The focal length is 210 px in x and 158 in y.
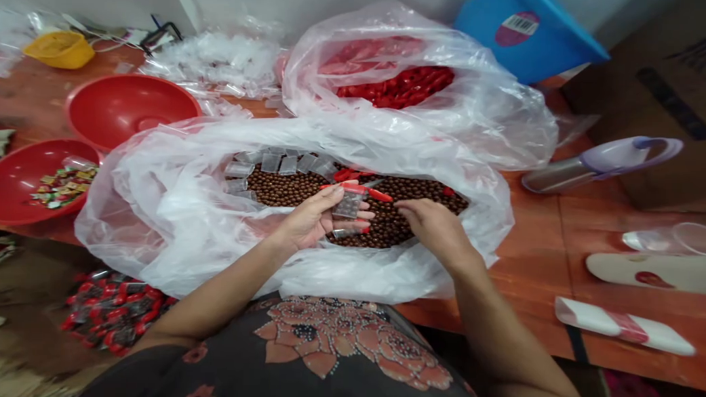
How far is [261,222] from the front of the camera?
1.258 feet

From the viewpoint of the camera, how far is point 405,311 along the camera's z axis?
39.5 cm

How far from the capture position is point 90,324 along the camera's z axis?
450 millimetres

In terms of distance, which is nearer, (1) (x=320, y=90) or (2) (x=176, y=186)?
(2) (x=176, y=186)

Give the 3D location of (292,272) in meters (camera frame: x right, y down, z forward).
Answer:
(-0.095, 0.152, 0.314)

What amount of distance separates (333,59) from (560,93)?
62.2 centimetres

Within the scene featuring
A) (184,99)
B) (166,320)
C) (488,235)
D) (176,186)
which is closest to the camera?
(166,320)

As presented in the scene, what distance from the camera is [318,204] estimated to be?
0.271m

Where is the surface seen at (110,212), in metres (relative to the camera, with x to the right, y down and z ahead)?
(-0.437, 0.034, 0.304)

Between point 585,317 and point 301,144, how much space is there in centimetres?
59.6

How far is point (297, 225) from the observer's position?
0.256 meters

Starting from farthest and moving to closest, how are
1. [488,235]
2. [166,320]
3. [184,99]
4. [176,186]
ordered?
[184,99] → [488,235] → [176,186] → [166,320]

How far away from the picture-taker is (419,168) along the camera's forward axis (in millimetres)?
360

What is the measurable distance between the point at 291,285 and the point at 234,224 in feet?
0.585

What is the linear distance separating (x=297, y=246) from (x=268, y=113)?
0.494 metres

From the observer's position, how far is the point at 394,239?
417mm

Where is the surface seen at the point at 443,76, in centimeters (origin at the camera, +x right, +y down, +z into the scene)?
(19.8, -36.8, 54.0)

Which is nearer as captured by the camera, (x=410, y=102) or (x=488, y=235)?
(x=488, y=235)

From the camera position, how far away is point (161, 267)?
0.274 meters

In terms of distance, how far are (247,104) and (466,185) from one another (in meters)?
0.583

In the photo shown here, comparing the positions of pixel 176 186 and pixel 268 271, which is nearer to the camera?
pixel 268 271

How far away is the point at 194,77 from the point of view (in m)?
0.543

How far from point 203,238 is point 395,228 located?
33.9 centimetres
